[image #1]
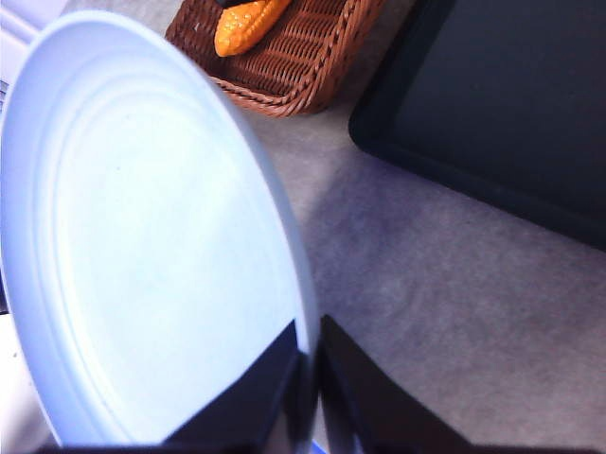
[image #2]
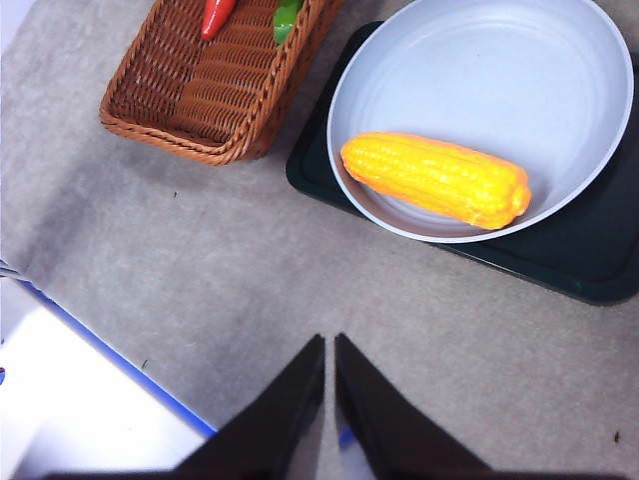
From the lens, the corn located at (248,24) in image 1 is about 36.8 cm away.
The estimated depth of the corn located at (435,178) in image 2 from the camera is 28.0 cm.
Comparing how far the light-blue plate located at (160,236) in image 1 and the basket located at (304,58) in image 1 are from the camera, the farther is the basket.
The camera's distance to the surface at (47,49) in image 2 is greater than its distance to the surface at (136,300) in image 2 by 20.7 cm.
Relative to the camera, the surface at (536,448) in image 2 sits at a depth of 25.2 cm.
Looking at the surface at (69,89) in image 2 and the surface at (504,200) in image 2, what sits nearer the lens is the surface at (504,200) in image 2.
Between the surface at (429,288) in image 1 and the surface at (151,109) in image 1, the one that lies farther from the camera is the surface at (429,288) in image 1.
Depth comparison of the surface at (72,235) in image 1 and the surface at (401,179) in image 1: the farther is the surface at (401,179) in image 1.
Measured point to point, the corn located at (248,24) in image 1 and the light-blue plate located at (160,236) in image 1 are 26.7 cm apart.
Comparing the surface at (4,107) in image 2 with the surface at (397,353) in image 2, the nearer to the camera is the surface at (397,353) in image 2.
